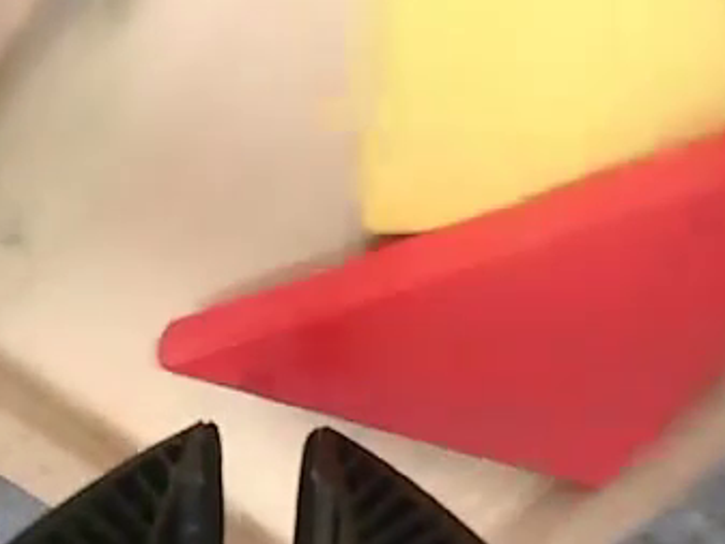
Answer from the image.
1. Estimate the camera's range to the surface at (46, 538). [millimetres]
98
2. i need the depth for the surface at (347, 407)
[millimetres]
142
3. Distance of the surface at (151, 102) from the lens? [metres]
0.135
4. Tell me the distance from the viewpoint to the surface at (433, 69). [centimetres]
13.4
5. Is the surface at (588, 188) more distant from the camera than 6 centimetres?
yes
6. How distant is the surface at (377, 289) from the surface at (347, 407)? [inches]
0.7
